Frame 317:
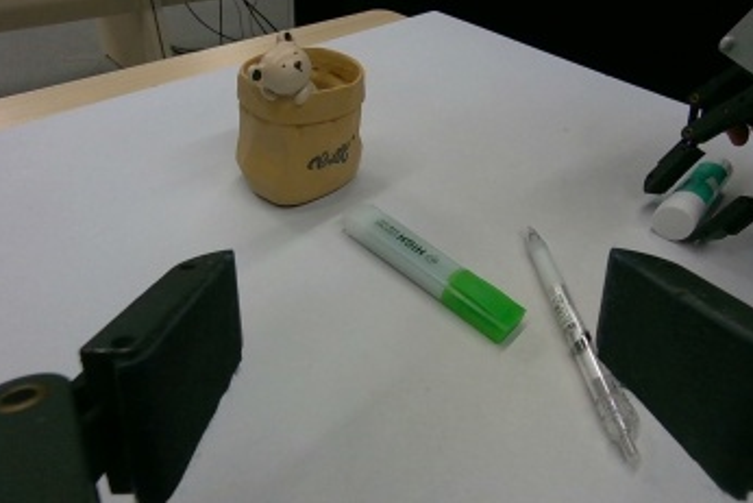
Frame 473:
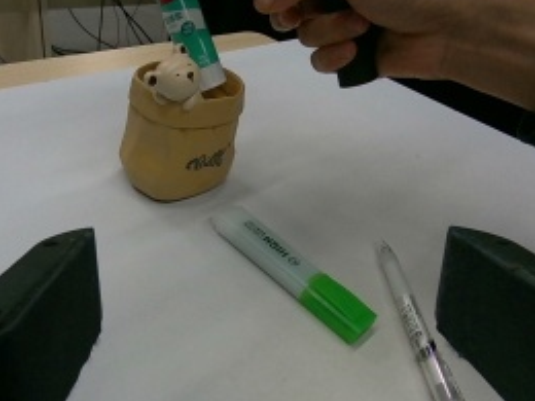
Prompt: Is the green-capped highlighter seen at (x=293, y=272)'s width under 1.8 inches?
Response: Yes

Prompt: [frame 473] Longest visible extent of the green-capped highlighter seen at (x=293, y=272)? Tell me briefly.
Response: close to 4.8 inches

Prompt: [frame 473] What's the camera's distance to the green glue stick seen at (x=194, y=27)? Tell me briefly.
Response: Around 10.9 inches.

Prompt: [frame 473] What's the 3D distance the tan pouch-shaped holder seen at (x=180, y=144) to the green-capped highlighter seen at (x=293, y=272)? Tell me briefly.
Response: About 4.3 inches.

